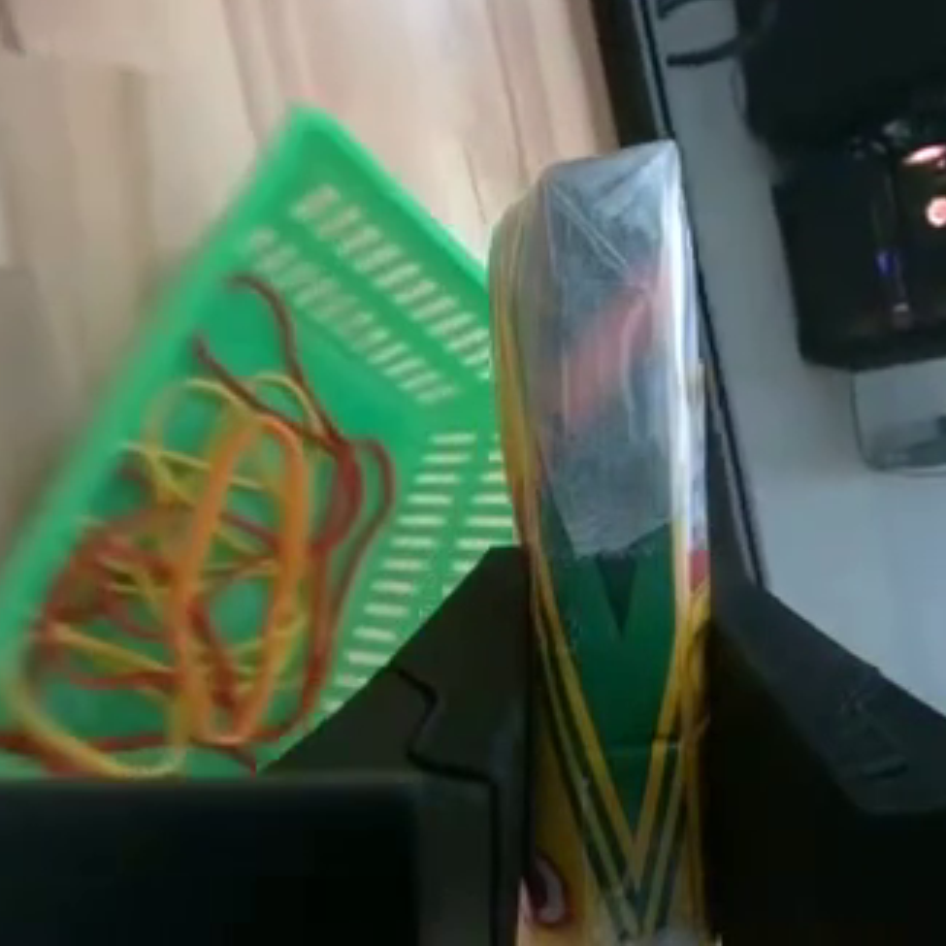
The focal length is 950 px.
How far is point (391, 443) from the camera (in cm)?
28.2
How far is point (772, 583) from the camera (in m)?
2.105
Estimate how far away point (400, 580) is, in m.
0.261
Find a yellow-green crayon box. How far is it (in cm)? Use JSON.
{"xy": [601, 336], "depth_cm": 8.3}
